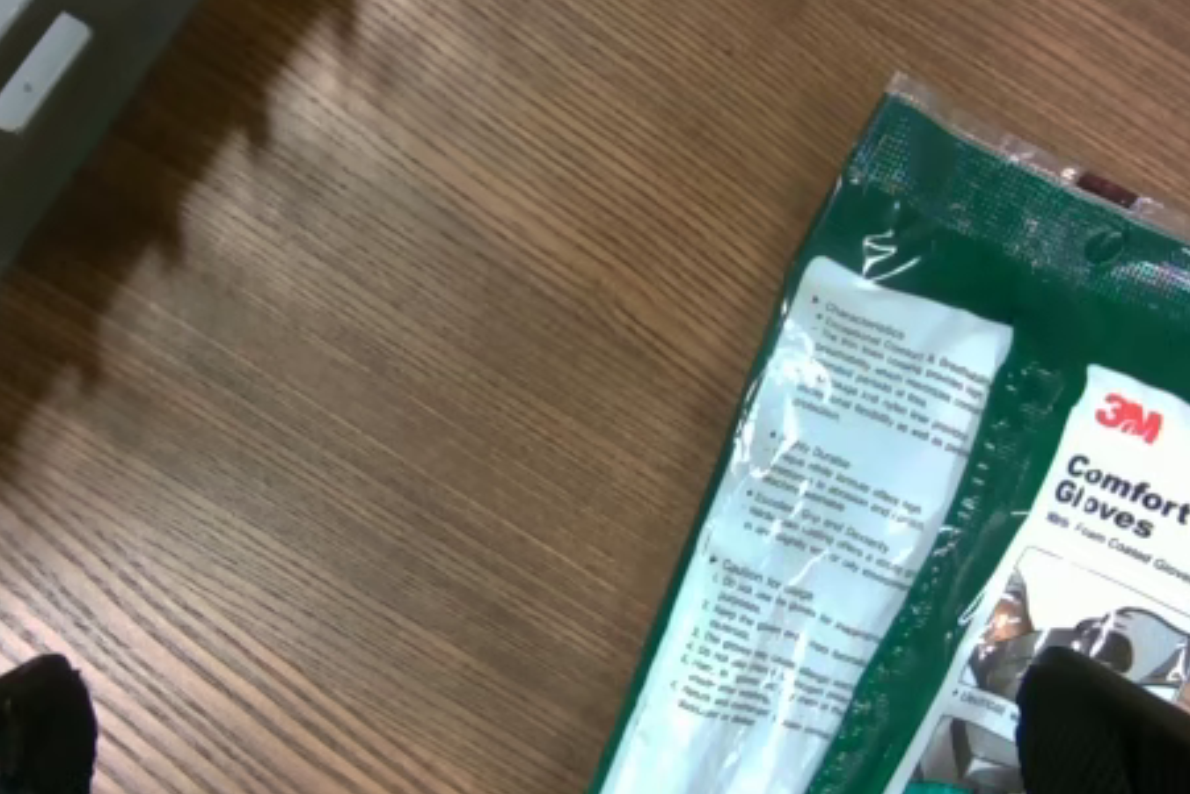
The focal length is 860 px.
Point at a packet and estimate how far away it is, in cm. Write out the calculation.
Position in the image: (1043, 381)
Edges: (720, 467), (1182, 680)
Apparent size = sqrt((1182 - 720)^2 + (680 - 467)^2) = 509 px
Actual size ≈ 12.7 cm
Depth = focal length * actual size / apparent size = 860 * 12.7 / 509 = 21.5 cm
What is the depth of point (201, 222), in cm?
21.8
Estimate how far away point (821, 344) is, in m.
0.210
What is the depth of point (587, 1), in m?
0.215
